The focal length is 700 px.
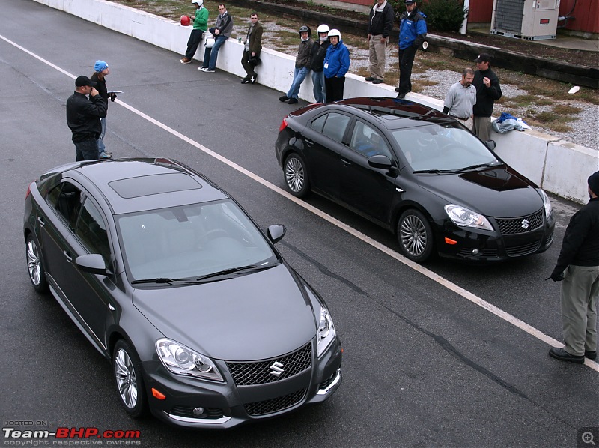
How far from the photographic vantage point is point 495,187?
8.84m

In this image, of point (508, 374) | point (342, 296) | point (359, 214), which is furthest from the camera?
point (359, 214)

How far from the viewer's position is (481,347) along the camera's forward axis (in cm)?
693

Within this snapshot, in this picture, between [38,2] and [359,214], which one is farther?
[38,2]

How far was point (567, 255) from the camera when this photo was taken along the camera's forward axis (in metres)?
6.53

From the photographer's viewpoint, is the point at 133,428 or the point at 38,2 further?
the point at 38,2

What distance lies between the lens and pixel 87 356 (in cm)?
651

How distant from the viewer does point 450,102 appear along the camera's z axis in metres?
11.8

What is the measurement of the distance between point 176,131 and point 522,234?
7874 millimetres

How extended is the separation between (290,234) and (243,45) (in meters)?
10.8

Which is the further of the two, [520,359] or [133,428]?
[520,359]

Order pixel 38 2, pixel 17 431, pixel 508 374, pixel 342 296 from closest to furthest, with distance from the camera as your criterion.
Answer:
1. pixel 17 431
2. pixel 508 374
3. pixel 342 296
4. pixel 38 2

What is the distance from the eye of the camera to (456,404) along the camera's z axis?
600 centimetres

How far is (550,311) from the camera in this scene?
769cm

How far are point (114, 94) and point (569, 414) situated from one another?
8632mm

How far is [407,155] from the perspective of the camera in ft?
30.5

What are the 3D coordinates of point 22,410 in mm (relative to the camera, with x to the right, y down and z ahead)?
(-2259, 1525, 5727)

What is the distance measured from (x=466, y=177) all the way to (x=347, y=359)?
3482mm

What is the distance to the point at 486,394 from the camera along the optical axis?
6160 mm

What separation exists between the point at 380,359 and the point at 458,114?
632 centimetres

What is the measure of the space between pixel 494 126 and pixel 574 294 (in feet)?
19.2

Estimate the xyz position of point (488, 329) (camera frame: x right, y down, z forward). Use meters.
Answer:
(1.96, 1.09, 7.29)

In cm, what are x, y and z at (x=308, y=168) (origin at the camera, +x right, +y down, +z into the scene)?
(14, -82, 1048)
